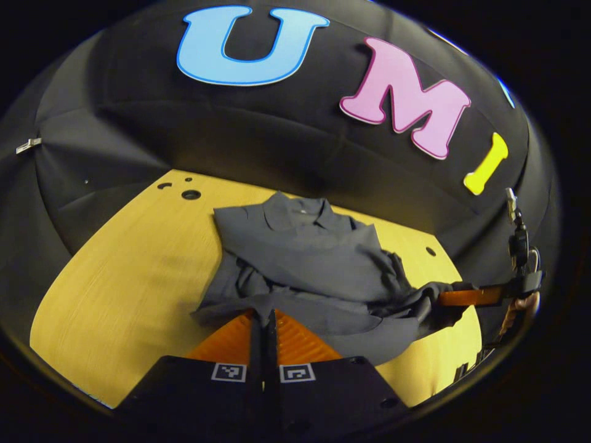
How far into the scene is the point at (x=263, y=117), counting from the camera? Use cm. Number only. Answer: 39.6
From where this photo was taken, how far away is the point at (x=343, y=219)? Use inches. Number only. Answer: 22.7
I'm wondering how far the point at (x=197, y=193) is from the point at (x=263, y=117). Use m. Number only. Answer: 0.289
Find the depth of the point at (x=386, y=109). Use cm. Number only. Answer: 34.9
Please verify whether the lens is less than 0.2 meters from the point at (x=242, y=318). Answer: Yes
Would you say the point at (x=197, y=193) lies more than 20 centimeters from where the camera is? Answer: Yes
